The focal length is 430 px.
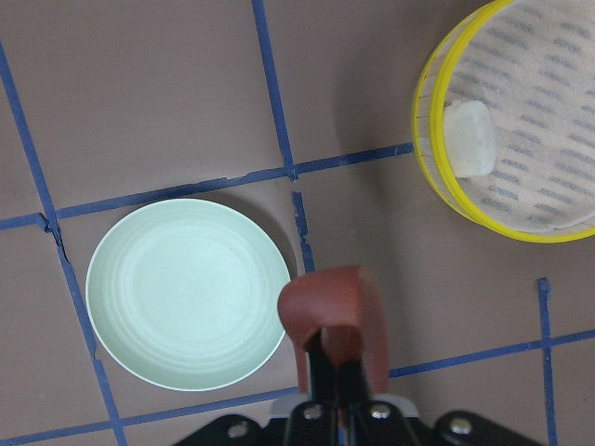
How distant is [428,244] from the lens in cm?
44.5

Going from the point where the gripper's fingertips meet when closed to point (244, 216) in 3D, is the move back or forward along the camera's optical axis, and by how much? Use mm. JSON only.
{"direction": "forward", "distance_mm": 244}

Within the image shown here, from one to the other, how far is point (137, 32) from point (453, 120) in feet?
0.953

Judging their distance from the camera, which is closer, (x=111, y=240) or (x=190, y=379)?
(x=111, y=240)

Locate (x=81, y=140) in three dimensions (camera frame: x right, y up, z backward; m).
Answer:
(-0.208, 0.080, -0.410)

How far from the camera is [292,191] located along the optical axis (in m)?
0.428

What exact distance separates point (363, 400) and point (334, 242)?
31.9cm

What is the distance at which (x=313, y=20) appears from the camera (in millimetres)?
395

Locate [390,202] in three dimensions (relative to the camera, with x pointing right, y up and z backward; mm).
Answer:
(91, 23, -434)

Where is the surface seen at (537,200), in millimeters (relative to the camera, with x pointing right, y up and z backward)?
(227, 23, -411)

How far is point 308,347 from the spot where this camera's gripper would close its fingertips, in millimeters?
20

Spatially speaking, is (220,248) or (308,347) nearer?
(308,347)

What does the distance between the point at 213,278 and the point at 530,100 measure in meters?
0.345

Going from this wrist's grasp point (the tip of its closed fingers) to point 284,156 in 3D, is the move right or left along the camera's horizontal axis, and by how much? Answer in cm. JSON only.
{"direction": "left", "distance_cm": 2.7}

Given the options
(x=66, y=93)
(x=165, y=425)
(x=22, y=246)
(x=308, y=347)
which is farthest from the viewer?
(x=165, y=425)

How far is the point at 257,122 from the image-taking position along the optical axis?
0.412 meters

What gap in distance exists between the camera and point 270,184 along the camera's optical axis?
1.396 feet

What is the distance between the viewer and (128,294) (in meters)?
0.436

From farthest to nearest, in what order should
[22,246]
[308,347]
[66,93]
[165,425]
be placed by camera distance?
[165,425] > [22,246] > [66,93] > [308,347]

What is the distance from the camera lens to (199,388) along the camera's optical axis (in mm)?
438

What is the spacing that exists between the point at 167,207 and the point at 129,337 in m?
0.144

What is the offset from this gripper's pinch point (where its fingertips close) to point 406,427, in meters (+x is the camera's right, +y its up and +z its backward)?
(0.014, 0.006, 0.052)

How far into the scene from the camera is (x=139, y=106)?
40.5 centimetres

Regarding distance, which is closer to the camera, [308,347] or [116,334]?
[308,347]

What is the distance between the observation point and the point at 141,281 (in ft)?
1.427

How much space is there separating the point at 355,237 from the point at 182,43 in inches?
9.74

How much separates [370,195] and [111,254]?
0.261 meters
